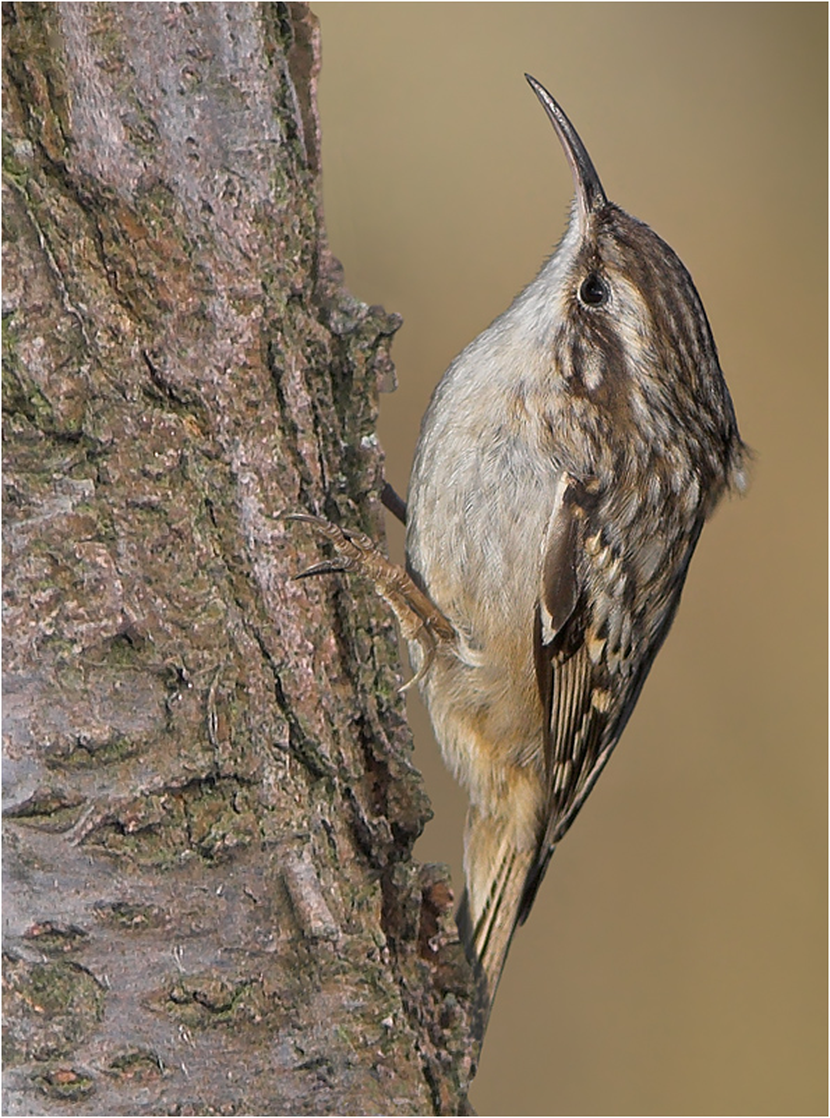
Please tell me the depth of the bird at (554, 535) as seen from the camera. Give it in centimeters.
20.4 centimetres
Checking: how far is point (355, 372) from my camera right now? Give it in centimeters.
18.1 centimetres
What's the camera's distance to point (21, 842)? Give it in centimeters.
16.2 centimetres
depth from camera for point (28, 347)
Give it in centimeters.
16.4 centimetres
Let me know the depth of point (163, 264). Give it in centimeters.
16.9 centimetres
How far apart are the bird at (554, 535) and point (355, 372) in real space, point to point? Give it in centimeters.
3.8 centimetres
